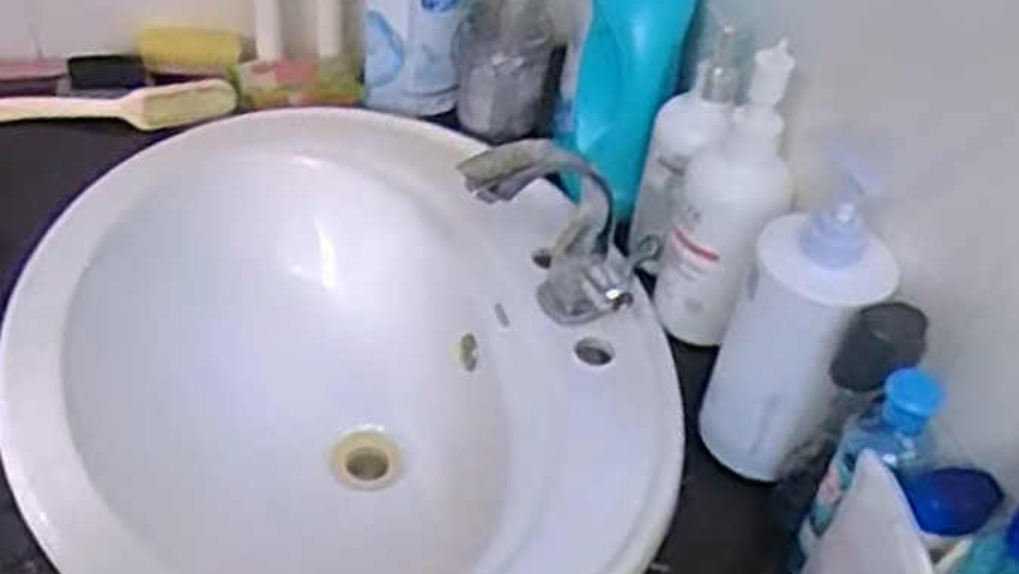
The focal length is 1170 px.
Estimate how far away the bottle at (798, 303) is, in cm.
71.5
